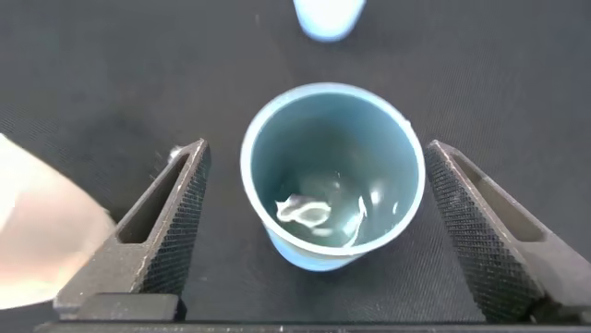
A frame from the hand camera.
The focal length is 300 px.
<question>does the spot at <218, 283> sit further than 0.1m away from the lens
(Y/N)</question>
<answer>Y</answer>
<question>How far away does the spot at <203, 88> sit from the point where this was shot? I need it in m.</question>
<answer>0.245m</answer>
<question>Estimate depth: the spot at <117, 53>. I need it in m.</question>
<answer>0.265m</answer>
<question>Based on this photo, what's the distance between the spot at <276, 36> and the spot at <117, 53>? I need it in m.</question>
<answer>0.143m</answer>
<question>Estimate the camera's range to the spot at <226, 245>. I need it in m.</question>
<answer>0.199m</answer>
